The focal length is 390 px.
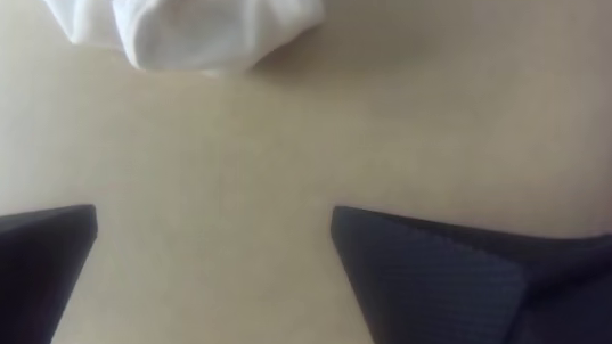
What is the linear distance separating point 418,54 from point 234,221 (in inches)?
4.97

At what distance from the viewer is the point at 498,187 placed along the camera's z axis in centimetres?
18.1

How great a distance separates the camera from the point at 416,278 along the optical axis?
0.078 m

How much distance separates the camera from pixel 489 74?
19.7cm

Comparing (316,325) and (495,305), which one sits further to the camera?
(316,325)

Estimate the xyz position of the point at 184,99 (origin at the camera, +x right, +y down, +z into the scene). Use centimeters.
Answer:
(-5.8, -3.4, 17.8)

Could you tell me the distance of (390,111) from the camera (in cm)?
18.6

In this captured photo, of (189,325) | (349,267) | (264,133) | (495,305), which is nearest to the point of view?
(495,305)

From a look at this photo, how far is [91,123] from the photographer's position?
0.559 ft

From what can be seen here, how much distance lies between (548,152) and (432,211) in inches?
3.29

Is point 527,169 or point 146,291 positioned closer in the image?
point 146,291

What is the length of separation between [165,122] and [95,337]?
0.352 ft

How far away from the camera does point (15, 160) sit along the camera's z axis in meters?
0.161

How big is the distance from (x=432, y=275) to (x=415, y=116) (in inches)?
4.94

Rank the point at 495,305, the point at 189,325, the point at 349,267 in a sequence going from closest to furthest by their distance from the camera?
the point at 495,305
the point at 349,267
the point at 189,325

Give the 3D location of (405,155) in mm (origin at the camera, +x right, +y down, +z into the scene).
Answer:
(47, -7, 181)

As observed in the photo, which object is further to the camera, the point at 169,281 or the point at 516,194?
the point at 516,194

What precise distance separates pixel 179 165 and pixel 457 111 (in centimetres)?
13.9

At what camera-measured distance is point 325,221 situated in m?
0.170

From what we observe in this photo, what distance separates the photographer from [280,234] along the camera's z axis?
0.547ft

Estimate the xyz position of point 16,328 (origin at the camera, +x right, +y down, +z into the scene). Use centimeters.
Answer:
(-5.5, 3.5, 5.9)

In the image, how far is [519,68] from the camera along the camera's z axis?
20.0 cm

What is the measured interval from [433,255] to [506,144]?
143 millimetres
